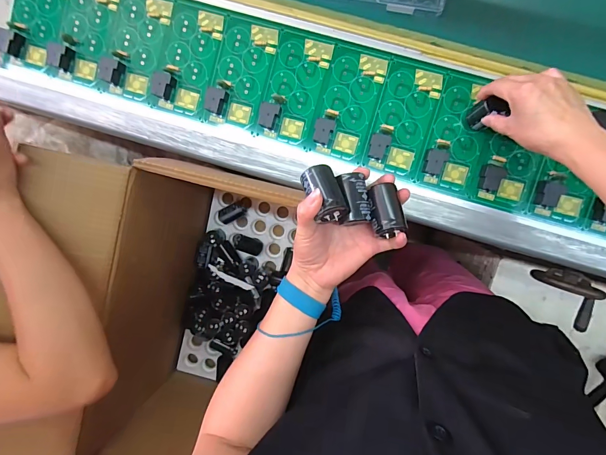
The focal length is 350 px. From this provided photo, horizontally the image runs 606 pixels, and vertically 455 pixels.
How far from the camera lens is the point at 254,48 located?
1.582 feet

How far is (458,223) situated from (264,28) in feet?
1.260

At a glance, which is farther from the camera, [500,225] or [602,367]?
[602,367]

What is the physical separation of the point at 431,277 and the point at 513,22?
0.426 m

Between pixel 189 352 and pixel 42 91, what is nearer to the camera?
pixel 42 91

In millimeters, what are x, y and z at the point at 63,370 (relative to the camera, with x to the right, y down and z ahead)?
(-243, 144, 357)

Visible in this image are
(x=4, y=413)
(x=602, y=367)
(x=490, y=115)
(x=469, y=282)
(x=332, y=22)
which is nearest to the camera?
(x=4, y=413)

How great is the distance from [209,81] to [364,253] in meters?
0.332

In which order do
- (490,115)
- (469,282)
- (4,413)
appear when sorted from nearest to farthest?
(4,413), (490,115), (469,282)

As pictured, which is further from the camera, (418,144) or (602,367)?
(602,367)

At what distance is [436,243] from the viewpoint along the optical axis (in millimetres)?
1125

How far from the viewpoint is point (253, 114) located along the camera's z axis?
49.5 centimetres

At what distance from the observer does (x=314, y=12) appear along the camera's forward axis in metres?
0.464

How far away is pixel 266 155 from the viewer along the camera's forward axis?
49.1cm

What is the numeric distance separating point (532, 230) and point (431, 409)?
335 millimetres

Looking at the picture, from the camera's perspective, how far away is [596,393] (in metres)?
0.679

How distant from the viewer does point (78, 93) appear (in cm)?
48.9

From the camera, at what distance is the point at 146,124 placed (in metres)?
0.497

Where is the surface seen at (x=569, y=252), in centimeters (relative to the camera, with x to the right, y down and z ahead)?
(36.2, 3.3, 46.8)

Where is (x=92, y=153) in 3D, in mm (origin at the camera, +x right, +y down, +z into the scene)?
(-421, -149, 691)

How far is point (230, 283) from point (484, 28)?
606 millimetres

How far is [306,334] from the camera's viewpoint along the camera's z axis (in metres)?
0.394

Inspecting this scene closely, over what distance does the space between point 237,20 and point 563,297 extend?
2.588 ft
